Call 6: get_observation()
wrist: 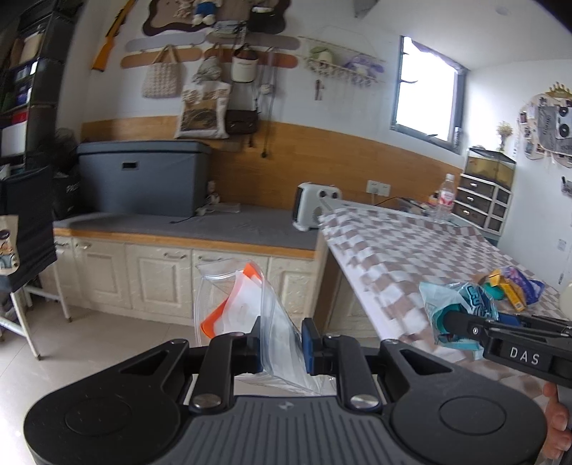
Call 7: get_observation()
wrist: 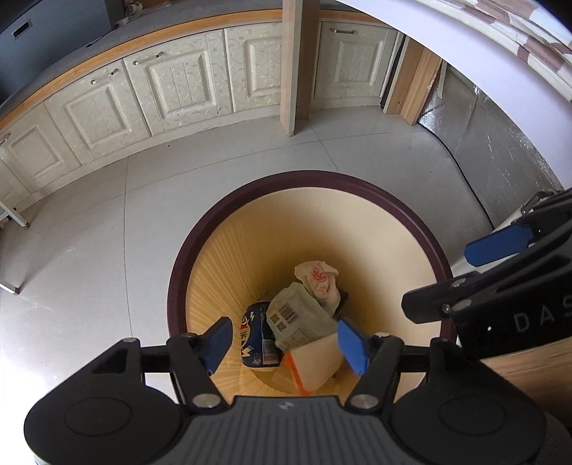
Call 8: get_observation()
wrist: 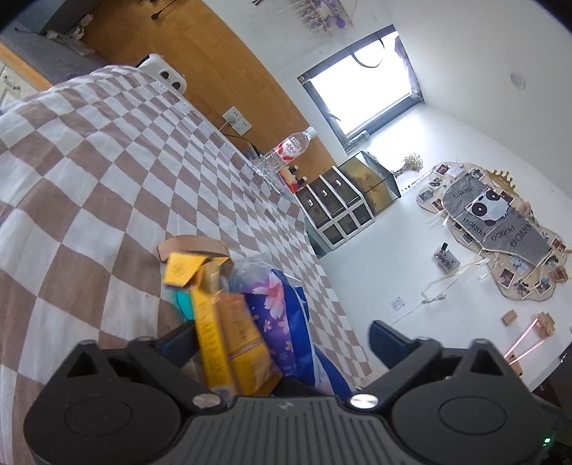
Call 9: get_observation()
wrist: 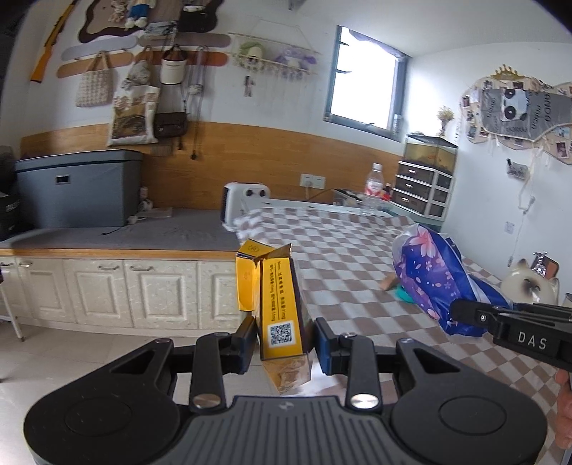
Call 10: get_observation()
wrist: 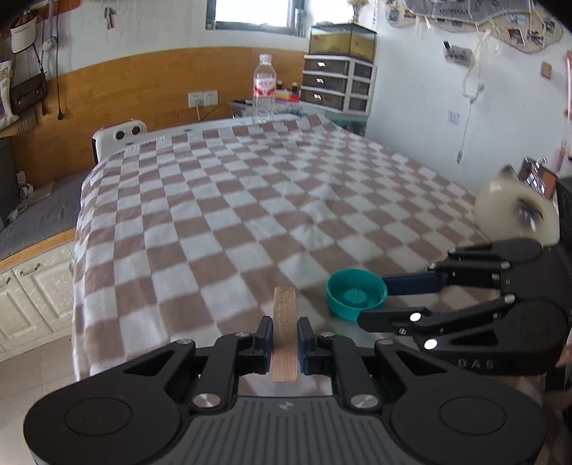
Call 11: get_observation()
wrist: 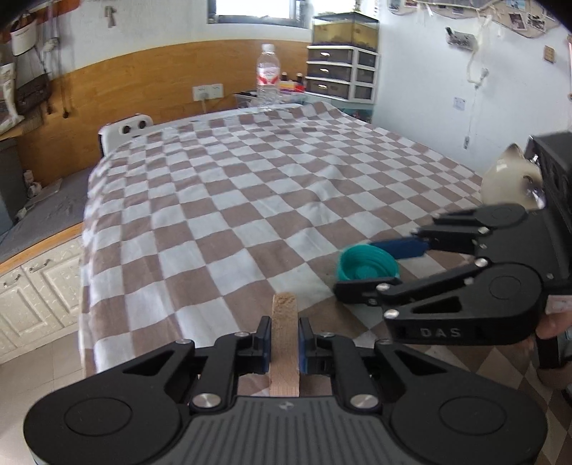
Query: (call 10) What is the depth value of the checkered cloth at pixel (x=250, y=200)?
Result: ~0.34 m.
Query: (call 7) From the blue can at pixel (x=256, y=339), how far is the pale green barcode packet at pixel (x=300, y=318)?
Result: ~0.07 m.
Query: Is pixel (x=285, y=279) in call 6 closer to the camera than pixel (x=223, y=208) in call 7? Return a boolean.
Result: False
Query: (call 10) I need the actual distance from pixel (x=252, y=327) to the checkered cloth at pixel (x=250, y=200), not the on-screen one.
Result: ~0.20 m.
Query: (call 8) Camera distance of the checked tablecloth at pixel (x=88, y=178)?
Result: ~0.15 m.
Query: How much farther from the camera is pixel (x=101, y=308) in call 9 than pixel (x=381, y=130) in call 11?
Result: 0.48 m.
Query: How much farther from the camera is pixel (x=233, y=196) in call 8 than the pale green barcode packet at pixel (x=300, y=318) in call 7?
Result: 0.10 m.
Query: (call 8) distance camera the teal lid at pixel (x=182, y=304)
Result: ~0.17 m.
